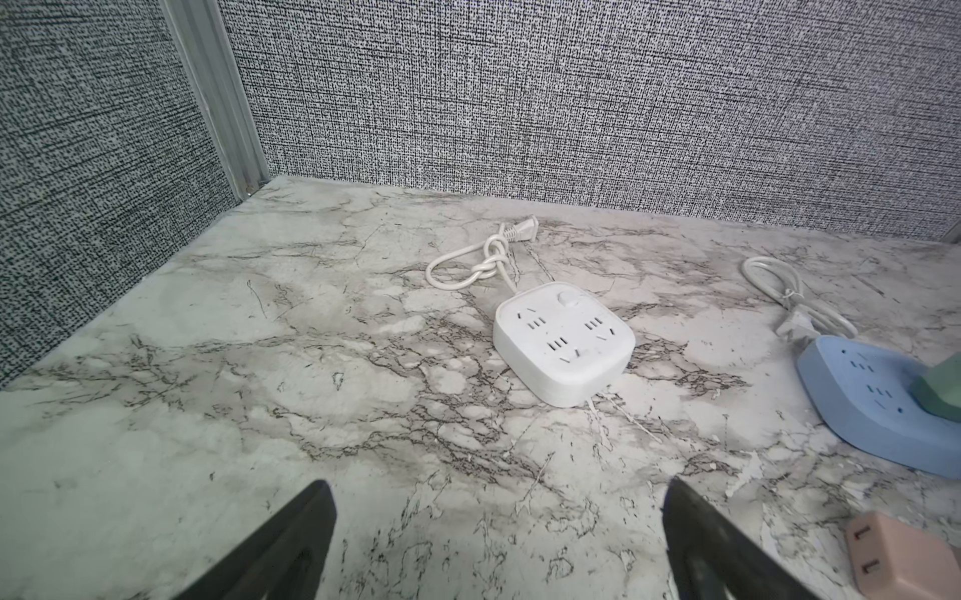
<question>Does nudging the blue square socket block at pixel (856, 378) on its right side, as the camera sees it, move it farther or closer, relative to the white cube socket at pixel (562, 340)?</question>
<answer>closer</answer>
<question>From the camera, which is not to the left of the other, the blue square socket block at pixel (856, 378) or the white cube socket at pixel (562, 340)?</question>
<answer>the blue square socket block</answer>
